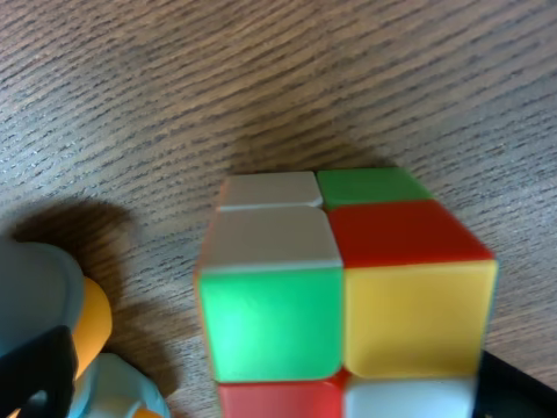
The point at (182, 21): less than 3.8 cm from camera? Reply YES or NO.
NO
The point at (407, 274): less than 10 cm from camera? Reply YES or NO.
YES
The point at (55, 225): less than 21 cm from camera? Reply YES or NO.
YES
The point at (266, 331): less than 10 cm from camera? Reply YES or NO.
YES
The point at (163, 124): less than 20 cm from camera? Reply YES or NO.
YES
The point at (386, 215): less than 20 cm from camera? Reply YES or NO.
YES
